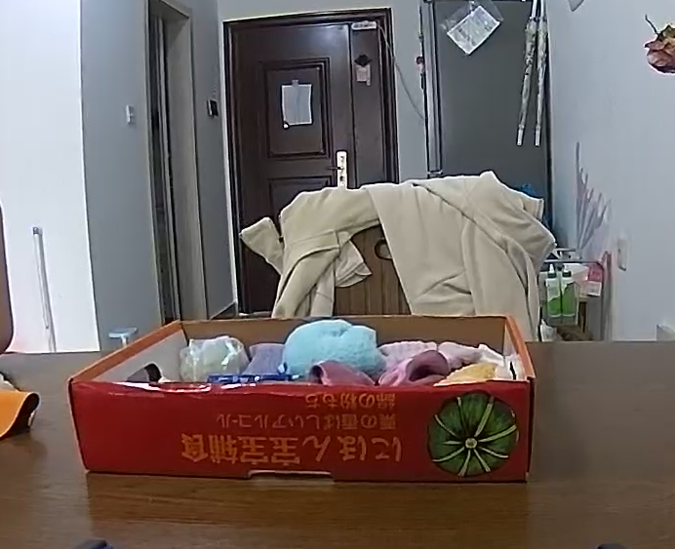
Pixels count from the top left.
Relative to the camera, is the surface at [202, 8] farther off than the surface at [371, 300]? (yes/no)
Yes
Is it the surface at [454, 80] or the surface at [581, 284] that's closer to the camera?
The surface at [581, 284]
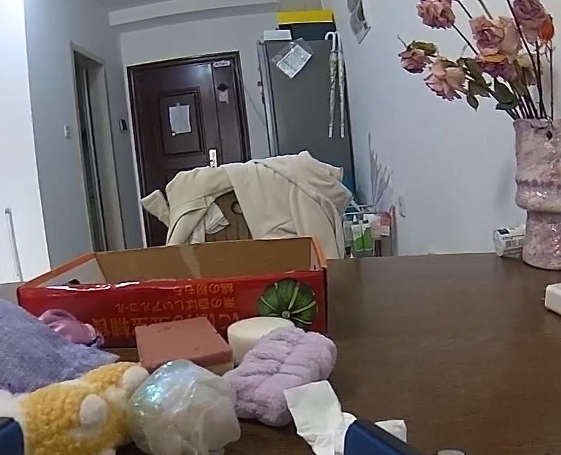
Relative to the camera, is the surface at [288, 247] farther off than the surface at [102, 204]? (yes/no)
No
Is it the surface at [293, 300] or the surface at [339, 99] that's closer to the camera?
The surface at [293, 300]
